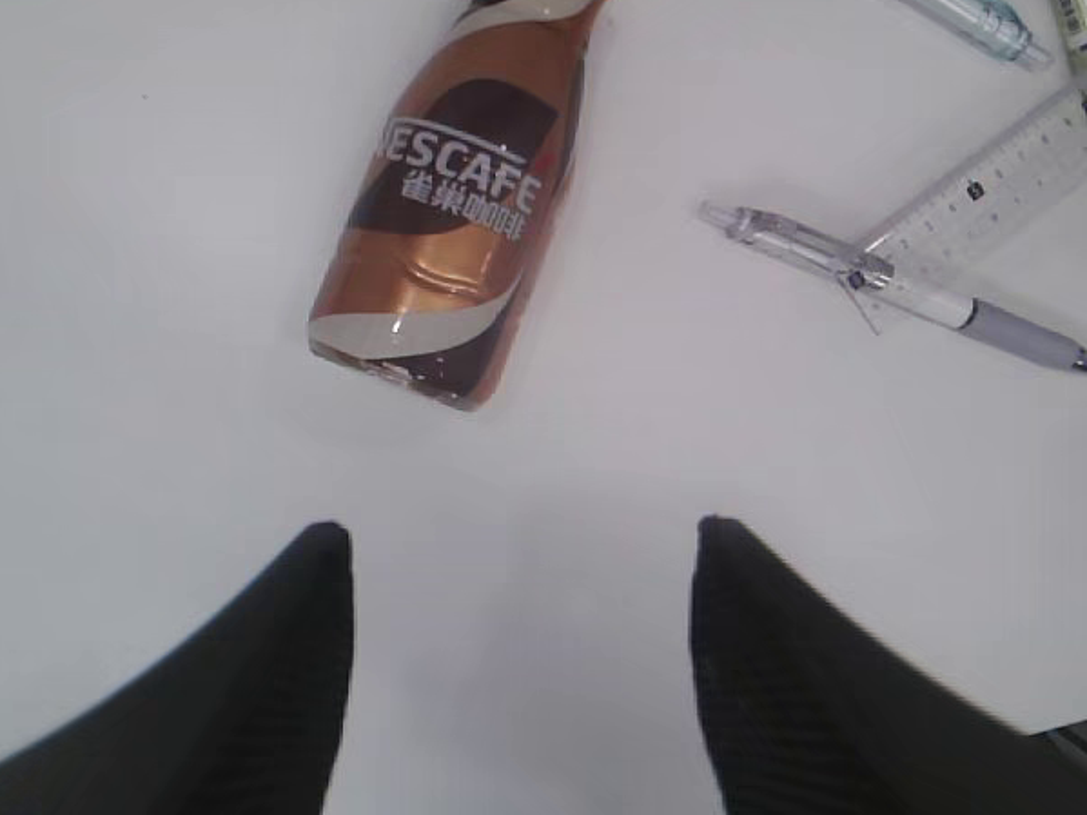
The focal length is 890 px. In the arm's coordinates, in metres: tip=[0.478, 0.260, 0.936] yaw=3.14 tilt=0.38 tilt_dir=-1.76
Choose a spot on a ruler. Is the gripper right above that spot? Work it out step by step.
Ruler: at (1033, 166)
Spot straight below the gripper: (476, 447)
Gap right in the picture ≈ 0.184 m
Gap up in the picture ≈ 0.095 m
Picture right, in the arm's axes = (cos(yaw), sin(yaw)) = (cos(3.14), sin(3.14)) = (-1.000, 0.002)
Picture up, in the arm's axes = (-sin(yaw), cos(yaw)) = (-0.002, -1.000)
Move = gap right × picture right + gap up × picture up = 0.184 × (-1.000, 0.002) + 0.095 × (-0.002, -1.000) = (-0.184, -0.095) m
New position = tip + move = (0.478, 0.260) + (-0.184, -0.095) = (0.294, 0.165) m
Length of the move = √((-0.184)² + (-0.095)²) = 0.207 m
Lined up (within 0.02 m)? 0.207 ≥ 0.02, so no
